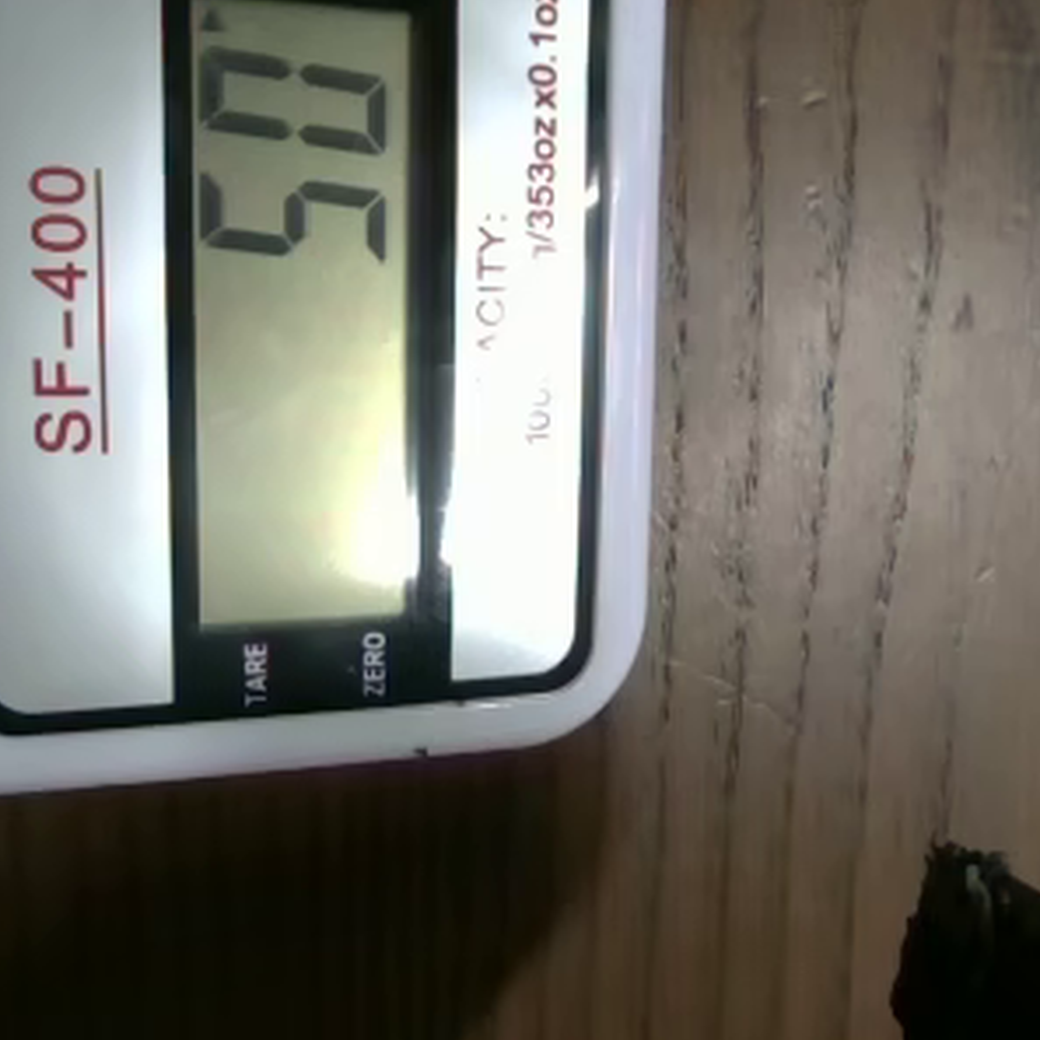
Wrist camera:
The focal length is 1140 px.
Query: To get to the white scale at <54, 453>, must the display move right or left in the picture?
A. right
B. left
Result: B
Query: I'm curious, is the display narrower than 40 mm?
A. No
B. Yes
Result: B
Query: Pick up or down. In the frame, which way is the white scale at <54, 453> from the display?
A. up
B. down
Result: B
